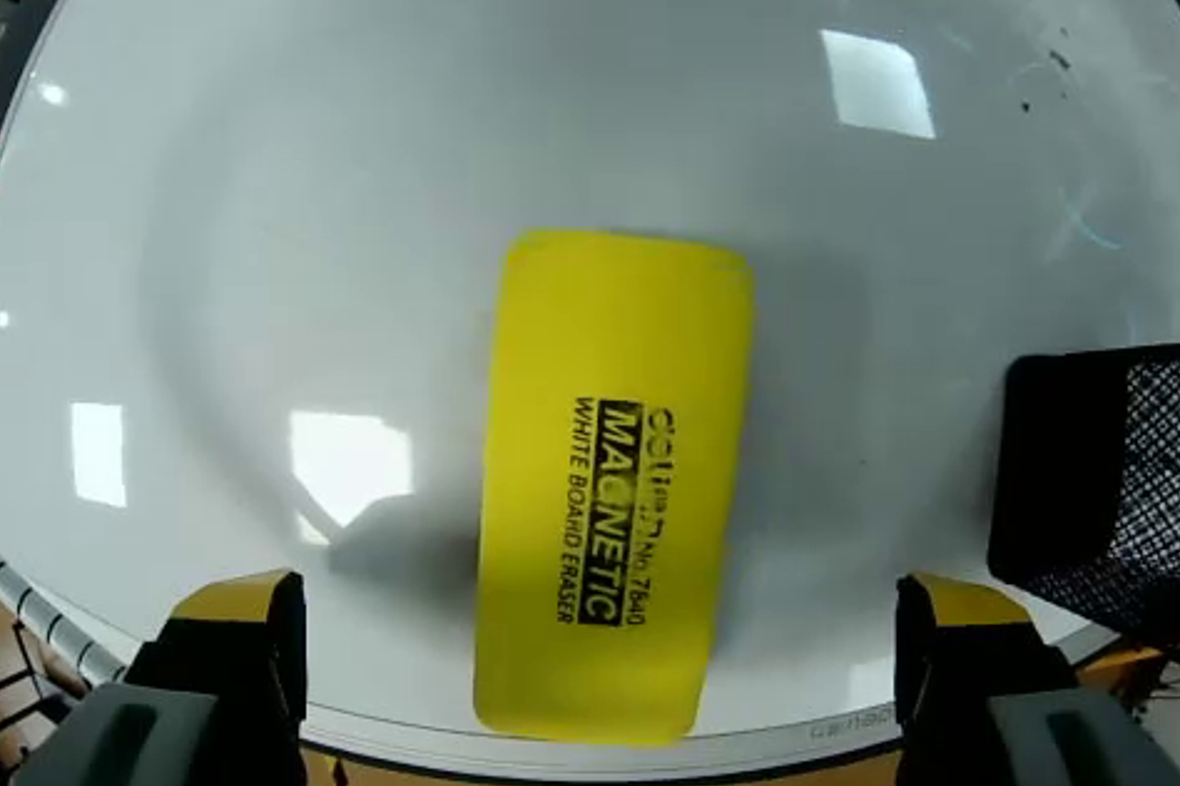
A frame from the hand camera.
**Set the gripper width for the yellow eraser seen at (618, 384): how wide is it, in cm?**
Best guess: 4.8 cm.

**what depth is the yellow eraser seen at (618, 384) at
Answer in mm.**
Close to 99 mm.

